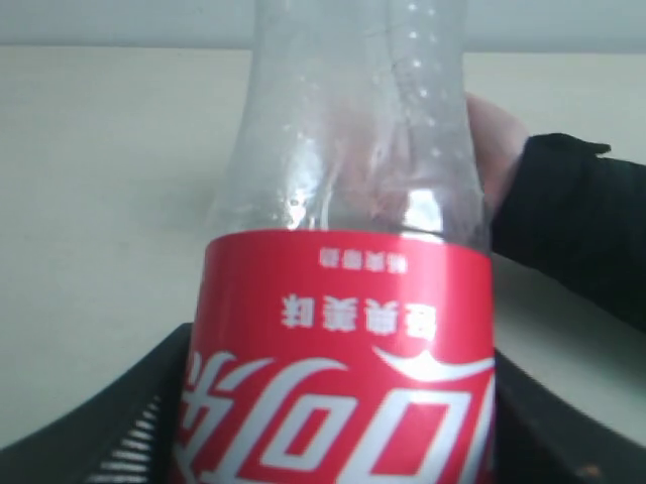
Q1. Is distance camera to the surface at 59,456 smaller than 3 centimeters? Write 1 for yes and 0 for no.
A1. 0

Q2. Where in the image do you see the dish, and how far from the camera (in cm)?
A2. This photo doesn't show any dish.

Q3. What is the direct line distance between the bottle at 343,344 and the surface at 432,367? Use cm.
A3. About 1.4 centimeters.

